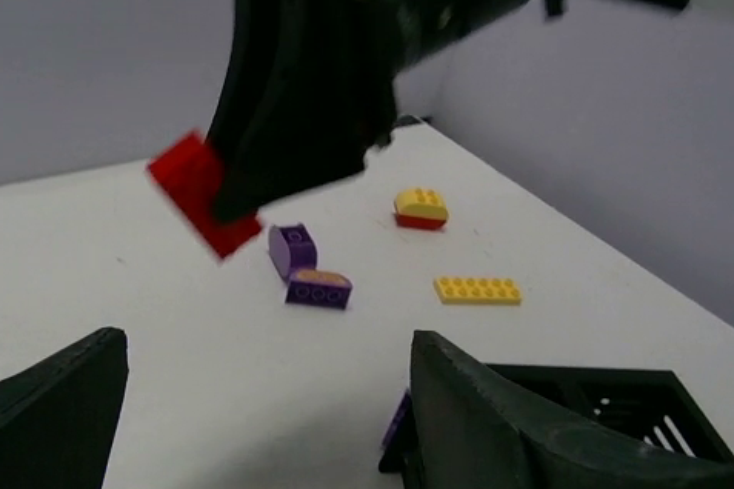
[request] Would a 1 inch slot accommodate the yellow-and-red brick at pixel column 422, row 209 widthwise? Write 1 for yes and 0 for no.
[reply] 0
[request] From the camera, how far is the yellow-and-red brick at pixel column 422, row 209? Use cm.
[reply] Somewhere near 73.3 centimetres.
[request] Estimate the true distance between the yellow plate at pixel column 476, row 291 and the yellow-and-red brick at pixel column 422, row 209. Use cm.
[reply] Close to 12.7 centimetres.
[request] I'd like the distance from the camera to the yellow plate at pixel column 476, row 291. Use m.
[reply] 0.665 metres or so.
